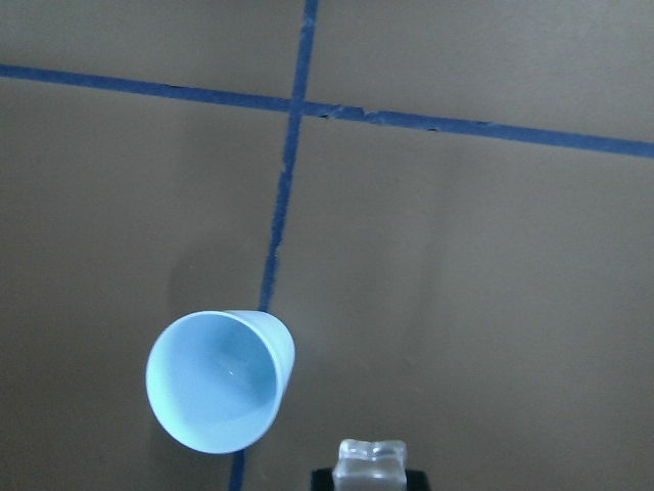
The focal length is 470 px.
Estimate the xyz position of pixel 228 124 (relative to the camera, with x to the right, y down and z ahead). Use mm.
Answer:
(-73, -87, 346)

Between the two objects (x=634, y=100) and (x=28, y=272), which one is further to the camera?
(x=28, y=272)

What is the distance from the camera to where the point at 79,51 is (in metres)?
0.364

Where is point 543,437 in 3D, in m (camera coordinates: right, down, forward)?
(0.142, 0.128, 0.312)

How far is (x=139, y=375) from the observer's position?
35.3 cm

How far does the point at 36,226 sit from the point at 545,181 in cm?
37.6

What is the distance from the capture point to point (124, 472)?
0.354 m

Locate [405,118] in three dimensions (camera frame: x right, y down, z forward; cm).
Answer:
(5.3, -8.7, 32.7)

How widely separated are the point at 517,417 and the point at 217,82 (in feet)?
1.033

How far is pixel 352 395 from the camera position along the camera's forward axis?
330 millimetres

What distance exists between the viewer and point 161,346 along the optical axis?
0.270 metres

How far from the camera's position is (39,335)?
14.41 inches

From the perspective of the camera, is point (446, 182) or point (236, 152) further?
point (236, 152)

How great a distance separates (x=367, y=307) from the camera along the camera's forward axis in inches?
12.98

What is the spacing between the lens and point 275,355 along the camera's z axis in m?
0.257

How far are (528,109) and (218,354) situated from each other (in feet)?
0.891

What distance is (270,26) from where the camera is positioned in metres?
0.342

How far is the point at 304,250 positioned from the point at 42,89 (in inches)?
9.58

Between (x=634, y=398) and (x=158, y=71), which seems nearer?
(x=634, y=398)

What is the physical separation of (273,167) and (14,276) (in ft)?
0.734

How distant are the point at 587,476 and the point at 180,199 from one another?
0.337m
